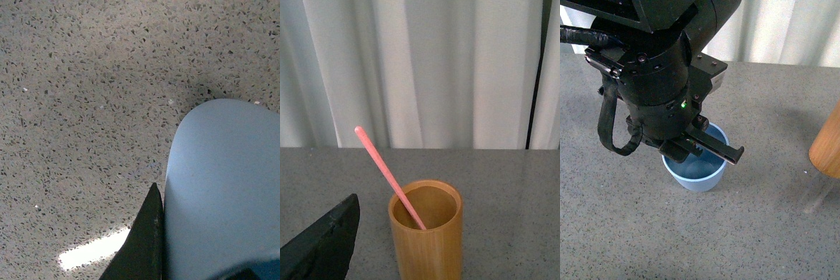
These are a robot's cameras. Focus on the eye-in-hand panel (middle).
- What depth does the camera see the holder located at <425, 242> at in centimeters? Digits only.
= 28.4
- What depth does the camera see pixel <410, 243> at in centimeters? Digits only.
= 28.9
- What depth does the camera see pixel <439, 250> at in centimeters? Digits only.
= 29.3
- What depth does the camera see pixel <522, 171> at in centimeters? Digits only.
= 55.3
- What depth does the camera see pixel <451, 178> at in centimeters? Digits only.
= 54.9
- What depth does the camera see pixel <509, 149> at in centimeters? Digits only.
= 62.0
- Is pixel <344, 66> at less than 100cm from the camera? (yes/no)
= yes
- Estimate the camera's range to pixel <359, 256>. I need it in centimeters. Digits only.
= 41.0
